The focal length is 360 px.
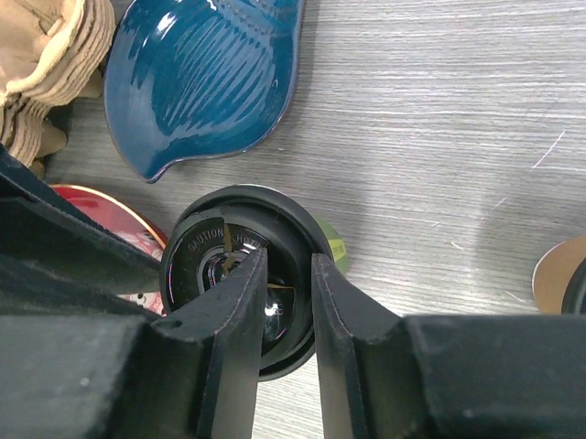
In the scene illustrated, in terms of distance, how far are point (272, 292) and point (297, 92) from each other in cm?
17.8

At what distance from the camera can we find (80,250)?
0.14m

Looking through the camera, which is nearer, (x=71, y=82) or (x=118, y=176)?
(x=71, y=82)

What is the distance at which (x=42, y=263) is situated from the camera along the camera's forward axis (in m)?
0.14

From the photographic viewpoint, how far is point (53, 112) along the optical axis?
34.9 centimetres

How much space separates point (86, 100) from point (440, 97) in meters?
0.31

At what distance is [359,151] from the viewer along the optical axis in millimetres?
259

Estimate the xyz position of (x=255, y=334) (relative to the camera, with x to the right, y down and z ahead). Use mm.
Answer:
(-12, 37, 114)

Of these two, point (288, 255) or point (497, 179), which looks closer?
point (288, 255)

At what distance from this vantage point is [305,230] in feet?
0.50

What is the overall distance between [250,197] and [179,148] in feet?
0.47

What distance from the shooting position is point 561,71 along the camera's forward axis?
0.22m

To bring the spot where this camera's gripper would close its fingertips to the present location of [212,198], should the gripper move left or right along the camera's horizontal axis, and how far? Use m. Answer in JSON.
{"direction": "left", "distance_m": 0.034}

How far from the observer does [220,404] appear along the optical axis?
0.07 m

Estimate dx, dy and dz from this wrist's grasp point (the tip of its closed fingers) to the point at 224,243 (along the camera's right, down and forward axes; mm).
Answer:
(-27, -8, 3)

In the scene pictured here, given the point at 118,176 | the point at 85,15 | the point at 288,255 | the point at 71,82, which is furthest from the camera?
the point at 118,176

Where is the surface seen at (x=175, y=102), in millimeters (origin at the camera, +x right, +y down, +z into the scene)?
(-97, -95, 291)

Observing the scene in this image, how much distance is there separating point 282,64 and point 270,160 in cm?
7.0

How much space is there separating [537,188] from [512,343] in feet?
0.78

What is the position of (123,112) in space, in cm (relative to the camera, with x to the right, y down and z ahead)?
(-13.9, -8.6, 28.9)

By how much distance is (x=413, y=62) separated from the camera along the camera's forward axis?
247 millimetres

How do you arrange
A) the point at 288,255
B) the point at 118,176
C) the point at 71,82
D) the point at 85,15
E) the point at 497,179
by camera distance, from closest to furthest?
the point at 288,255, the point at 497,179, the point at 85,15, the point at 71,82, the point at 118,176

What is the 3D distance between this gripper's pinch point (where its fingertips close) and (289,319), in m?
0.02

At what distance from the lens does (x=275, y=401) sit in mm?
280

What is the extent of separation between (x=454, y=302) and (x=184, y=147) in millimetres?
224

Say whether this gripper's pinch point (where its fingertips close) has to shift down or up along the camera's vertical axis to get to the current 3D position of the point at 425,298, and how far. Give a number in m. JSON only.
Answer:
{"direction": "down", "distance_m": 0.037}

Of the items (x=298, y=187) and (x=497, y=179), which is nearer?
(x=497, y=179)
